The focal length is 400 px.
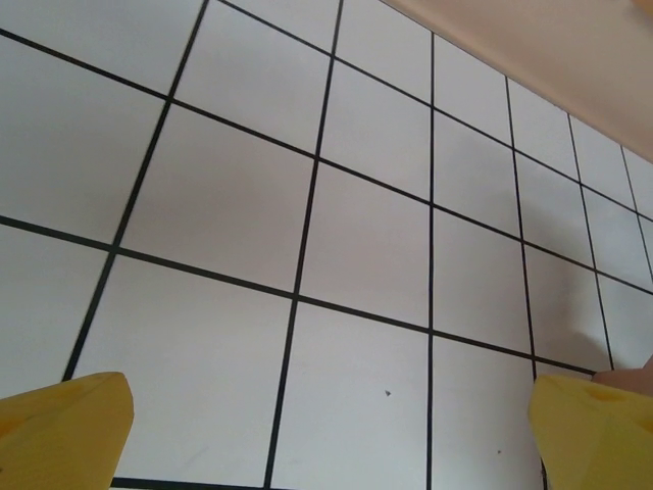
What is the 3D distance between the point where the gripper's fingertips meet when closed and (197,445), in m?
0.128

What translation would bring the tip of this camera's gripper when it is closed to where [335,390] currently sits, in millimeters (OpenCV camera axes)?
(5, 47, 134)

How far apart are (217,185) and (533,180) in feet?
1.005

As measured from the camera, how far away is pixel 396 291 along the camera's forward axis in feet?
0.888

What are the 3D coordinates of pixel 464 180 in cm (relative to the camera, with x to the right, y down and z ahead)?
(11.9, -5.7, 34.2)

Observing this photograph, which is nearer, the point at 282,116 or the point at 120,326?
the point at 120,326

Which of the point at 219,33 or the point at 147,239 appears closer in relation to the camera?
the point at 147,239

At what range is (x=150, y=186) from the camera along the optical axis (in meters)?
0.220

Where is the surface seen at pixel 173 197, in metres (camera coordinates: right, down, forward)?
(-0.084, -0.028, 0.224)

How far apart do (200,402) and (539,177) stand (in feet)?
1.204

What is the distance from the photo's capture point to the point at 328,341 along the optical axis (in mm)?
236

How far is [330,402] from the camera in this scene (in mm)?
225

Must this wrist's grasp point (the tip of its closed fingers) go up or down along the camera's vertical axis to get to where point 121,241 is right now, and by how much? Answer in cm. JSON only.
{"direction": "up", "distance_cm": 3.7}

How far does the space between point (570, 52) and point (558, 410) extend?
0.481 metres

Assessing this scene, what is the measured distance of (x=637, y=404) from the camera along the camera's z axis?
0.075m

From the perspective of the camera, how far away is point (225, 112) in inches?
10.13

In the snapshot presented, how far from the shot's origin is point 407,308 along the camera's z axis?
0.270m

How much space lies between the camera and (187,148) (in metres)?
0.237

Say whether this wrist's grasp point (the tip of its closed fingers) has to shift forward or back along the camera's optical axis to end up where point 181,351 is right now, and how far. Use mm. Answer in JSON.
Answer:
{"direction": "forward", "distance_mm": 106}

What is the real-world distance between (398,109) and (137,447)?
0.294 meters

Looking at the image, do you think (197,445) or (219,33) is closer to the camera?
(197,445)

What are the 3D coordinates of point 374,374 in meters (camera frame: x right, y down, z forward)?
(0.030, 0.076, 0.243)

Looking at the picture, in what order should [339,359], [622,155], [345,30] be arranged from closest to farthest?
[339,359], [345,30], [622,155]

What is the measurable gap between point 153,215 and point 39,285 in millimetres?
61

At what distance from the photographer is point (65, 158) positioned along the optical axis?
205mm

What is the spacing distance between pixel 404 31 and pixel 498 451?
0.357 meters

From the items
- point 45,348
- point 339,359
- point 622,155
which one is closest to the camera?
point 45,348
